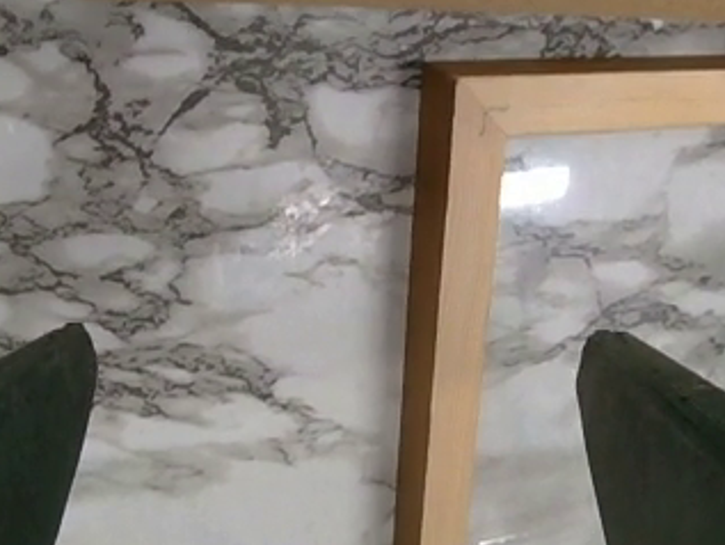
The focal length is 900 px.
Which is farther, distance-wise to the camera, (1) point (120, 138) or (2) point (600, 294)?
(2) point (600, 294)

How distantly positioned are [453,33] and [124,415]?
13.1 cm

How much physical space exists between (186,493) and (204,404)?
0.029m

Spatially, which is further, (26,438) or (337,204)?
(337,204)

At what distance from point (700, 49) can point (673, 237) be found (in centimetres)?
5.7

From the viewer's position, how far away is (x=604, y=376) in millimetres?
135

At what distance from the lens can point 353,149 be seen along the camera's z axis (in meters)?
0.228

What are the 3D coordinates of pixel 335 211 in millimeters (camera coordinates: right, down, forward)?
(-7, -16, 234)

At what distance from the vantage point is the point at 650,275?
27.8 cm

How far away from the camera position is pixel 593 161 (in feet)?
0.832

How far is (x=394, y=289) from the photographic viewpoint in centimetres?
24.9

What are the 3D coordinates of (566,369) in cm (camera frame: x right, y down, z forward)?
(6.4, 3.0, 28.1)

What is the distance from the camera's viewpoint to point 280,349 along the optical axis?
0.802 feet

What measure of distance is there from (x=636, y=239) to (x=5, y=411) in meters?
0.203

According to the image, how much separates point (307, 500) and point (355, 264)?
0.248 feet

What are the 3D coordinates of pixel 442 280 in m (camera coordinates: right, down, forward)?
(0.021, 0.002, 0.230)

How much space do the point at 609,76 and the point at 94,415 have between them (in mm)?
157

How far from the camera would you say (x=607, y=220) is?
0.864 feet

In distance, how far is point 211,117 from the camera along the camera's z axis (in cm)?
21.4

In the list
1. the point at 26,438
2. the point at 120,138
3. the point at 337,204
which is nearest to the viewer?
the point at 26,438

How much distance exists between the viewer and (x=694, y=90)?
23.1cm

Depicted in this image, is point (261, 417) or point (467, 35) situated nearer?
point (467, 35)

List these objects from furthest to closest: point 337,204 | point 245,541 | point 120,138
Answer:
point 245,541 > point 337,204 > point 120,138
